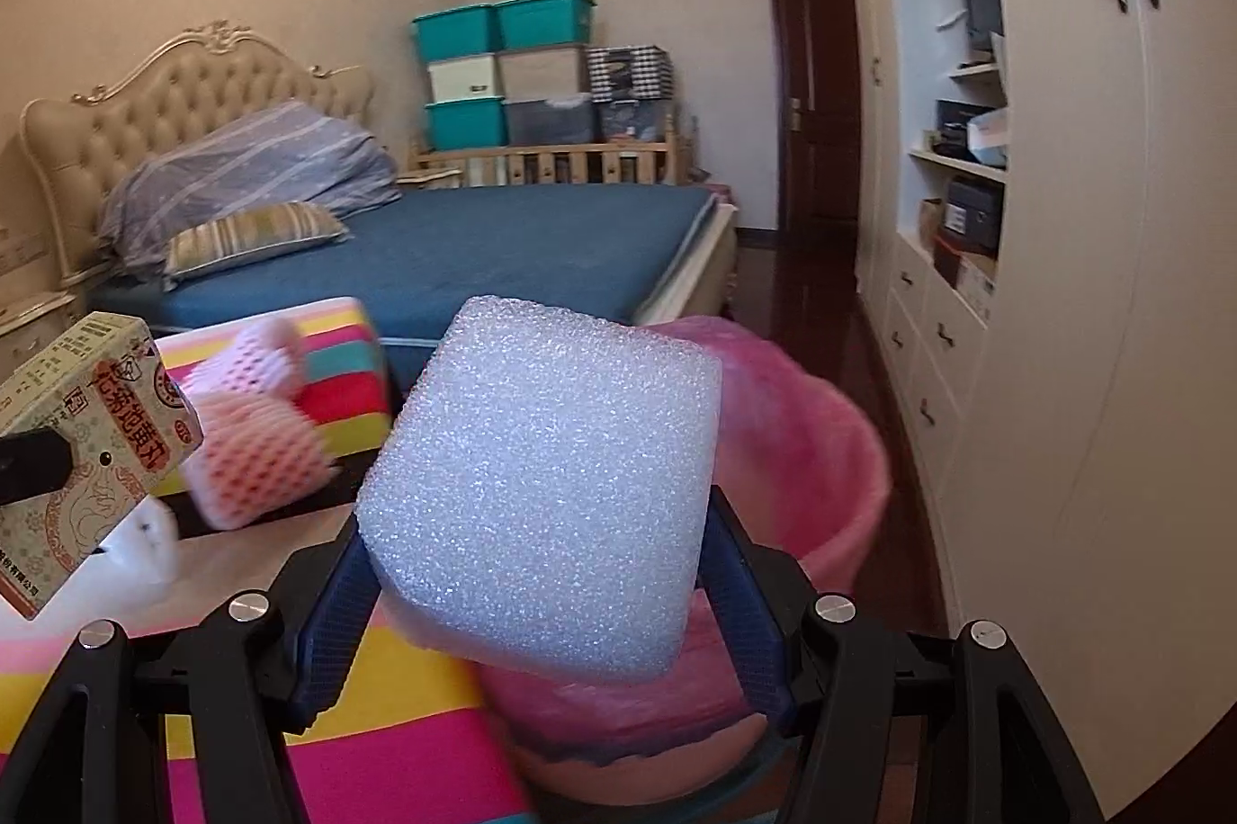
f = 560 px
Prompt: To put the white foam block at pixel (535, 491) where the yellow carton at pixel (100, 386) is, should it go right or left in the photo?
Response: Left.

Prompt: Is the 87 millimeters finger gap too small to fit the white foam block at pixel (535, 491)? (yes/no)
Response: No.

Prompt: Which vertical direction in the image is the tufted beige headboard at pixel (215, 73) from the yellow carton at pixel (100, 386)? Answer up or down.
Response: Up.

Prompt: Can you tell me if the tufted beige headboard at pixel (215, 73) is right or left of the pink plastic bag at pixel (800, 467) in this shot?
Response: Left.

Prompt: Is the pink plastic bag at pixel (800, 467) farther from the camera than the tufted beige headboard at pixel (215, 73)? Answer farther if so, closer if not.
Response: Closer.

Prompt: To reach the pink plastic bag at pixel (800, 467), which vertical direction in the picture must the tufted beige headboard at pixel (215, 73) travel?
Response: Down.

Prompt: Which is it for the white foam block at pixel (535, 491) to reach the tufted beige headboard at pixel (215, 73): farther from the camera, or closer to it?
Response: Farther.

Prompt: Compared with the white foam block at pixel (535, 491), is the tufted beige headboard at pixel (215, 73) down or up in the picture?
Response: Up.

